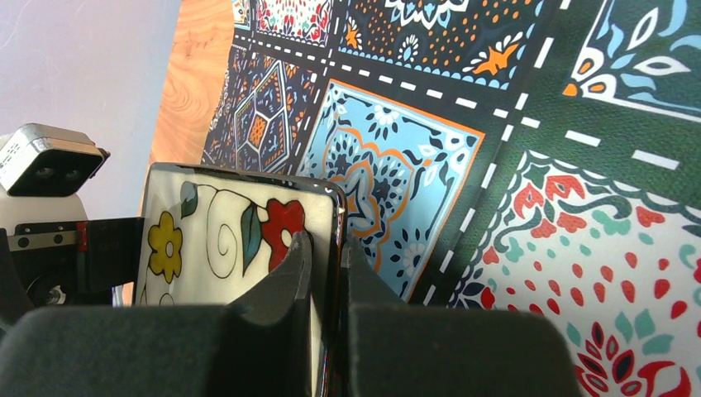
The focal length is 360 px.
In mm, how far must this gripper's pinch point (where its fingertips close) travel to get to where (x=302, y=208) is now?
20

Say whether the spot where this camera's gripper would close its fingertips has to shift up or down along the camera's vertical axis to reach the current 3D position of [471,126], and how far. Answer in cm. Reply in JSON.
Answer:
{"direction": "up", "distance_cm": 4.4}

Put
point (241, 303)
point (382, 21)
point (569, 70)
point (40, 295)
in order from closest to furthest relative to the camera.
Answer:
1. point (241, 303)
2. point (569, 70)
3. point (382, 21)
4. point (40, 295)

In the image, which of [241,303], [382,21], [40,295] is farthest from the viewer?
[40,295]

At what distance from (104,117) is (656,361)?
670 mm

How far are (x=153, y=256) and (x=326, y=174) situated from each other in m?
0.17

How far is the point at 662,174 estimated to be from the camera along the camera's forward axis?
83mm

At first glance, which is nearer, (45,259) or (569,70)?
(569,70)

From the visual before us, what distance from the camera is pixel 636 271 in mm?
86

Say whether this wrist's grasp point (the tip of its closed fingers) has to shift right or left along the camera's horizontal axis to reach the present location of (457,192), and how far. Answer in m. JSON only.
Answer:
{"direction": "right", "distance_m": 0.045}

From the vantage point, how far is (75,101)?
52.4cm

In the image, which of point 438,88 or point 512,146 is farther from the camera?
point 438,88

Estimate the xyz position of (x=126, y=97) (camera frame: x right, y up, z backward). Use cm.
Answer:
(-34.8, 15.7, -55.6)

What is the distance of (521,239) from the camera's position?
0.11 meters

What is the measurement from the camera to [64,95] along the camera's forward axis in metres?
0.51

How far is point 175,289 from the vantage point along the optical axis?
0.25 meters

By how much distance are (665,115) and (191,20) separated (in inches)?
19.97

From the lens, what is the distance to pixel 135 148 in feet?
1.94

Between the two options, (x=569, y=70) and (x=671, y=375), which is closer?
(x=671, y=375)

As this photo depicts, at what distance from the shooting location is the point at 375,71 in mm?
168

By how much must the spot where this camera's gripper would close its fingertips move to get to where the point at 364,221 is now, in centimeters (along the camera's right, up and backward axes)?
(1.3, 0.8, -1.4)

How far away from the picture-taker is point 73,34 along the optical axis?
0.49 metres

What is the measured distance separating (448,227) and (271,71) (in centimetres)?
18.5

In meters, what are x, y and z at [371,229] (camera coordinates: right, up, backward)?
(0.011, -0.015, -0.158)

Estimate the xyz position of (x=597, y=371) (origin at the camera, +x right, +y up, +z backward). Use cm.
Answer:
(6.3, -4.4, -8.9)

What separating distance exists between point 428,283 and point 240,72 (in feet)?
0.81
